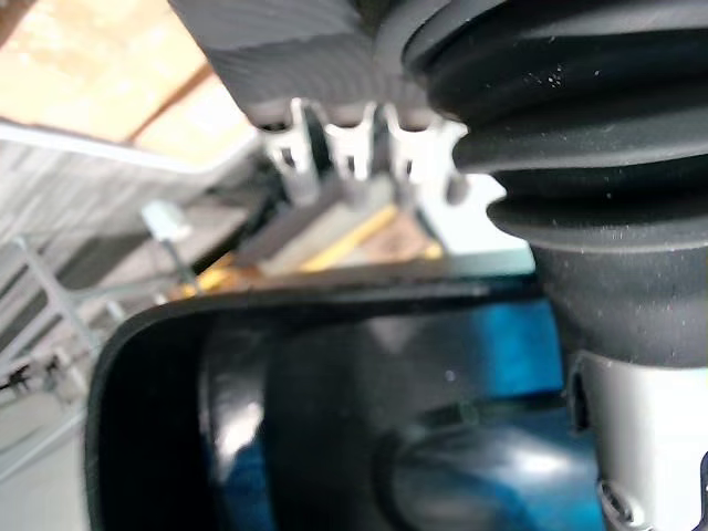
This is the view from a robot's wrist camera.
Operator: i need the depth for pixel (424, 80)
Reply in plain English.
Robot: Pixel (424, 80) appears at a camera distance of 3 inches.
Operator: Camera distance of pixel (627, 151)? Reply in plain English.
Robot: The distance from the camera to pixel (627, 151) is 2 inches.
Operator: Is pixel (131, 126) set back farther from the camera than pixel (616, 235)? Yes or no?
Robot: yes
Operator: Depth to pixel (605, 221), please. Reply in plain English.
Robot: Pixel (605, 221) is at a depth of 2 inches.
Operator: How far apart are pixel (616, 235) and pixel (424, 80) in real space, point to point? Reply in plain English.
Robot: The distance separating pixel (616, 235) and pixel (424, 80) is roughly 2 inches.
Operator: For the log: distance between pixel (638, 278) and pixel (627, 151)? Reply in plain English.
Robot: distance from pixel (638, 278) to pixel (627, 151) is roughly 1 inch
